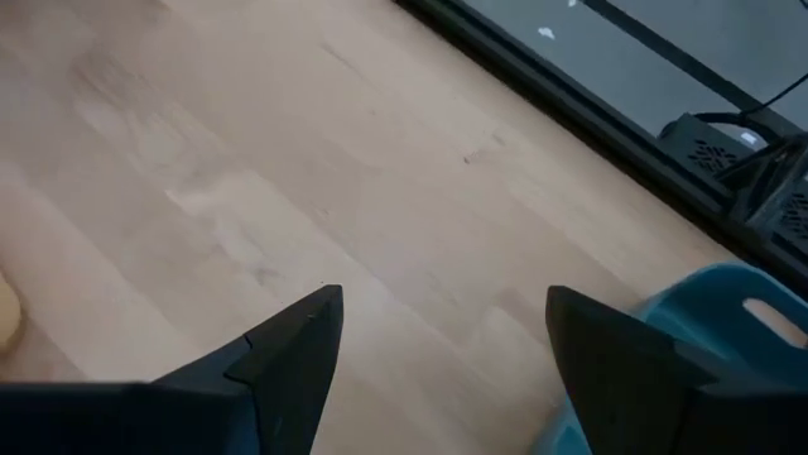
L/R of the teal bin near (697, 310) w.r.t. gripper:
right
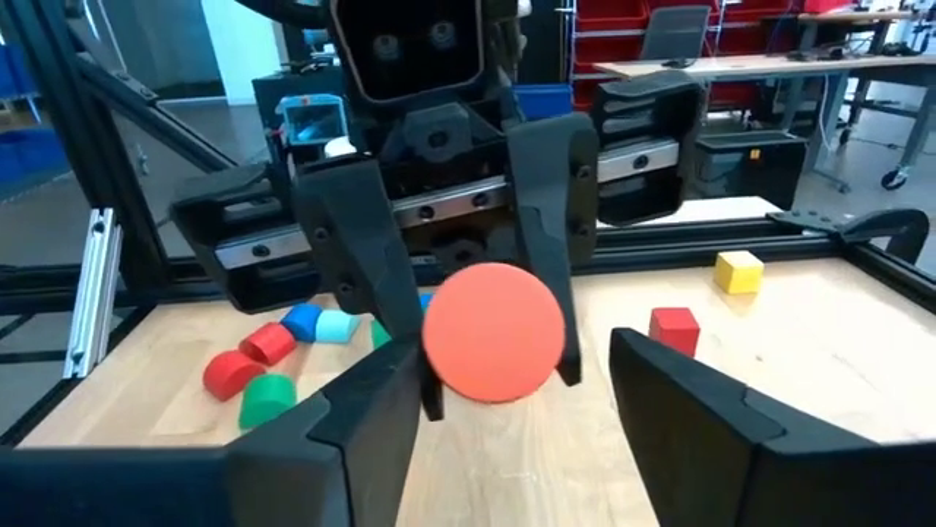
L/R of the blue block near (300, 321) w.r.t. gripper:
left
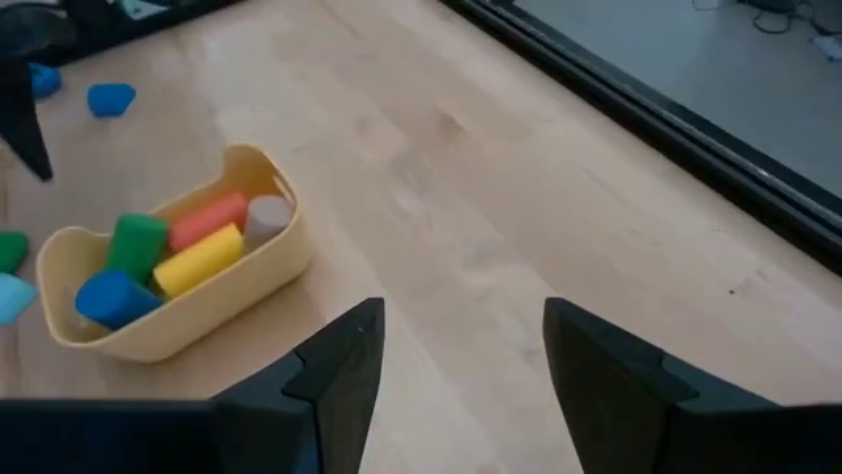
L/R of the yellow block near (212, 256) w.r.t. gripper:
left
